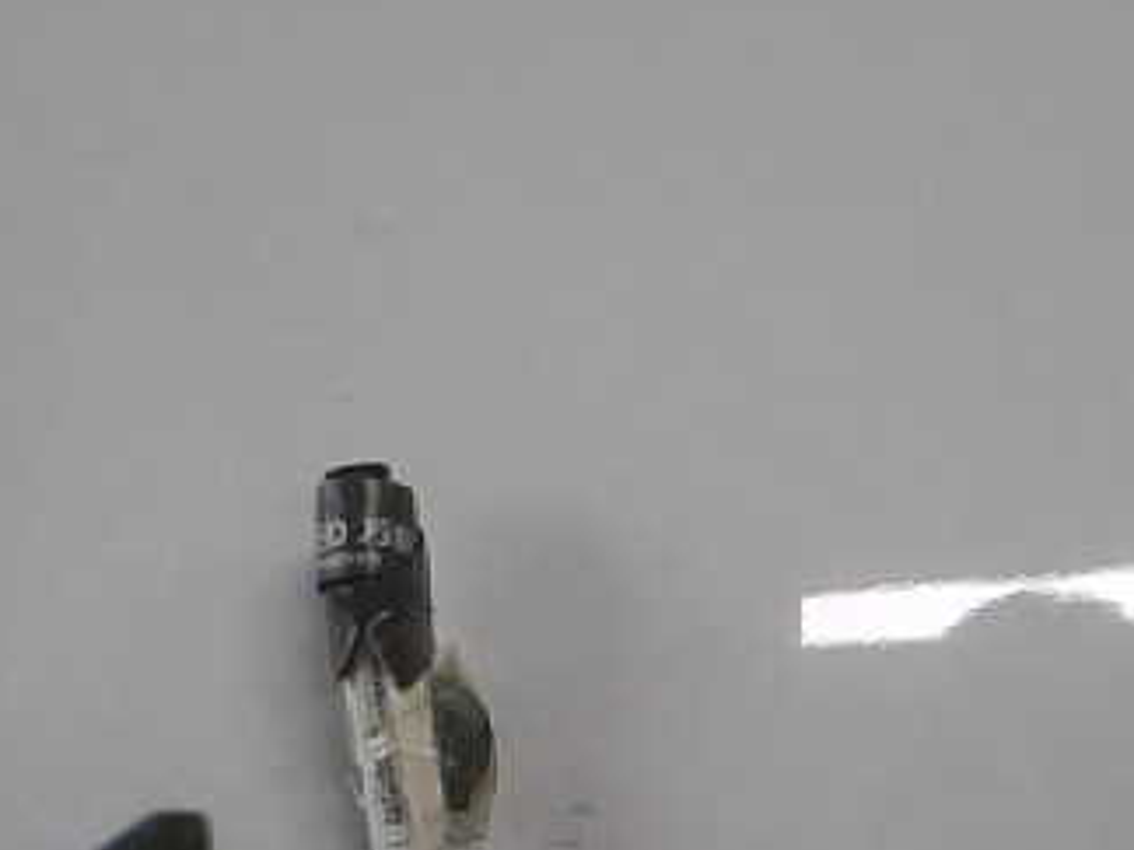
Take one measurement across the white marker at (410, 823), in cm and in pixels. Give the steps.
Physical span ≈ 2.6 cm
Edge pixels: (364, 832), (488, 809)
Span in pixels = √((488 − 364)² + (832 − 809)²) = 126 px
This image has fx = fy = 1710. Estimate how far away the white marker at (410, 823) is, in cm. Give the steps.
Distance from the camera = focal length × physical span ÷ span in pixels = 1710 × 2.6 ÷ 126 = 35.3 cm
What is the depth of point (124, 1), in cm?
36.2
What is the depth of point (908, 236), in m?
0.365
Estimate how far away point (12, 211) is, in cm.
35.8
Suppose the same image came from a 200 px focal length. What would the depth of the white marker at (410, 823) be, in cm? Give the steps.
Distance from the camera = focal length × physical span ÷ span in pixels = 200 × 2.6 ÷ 126 = 4.1 cm
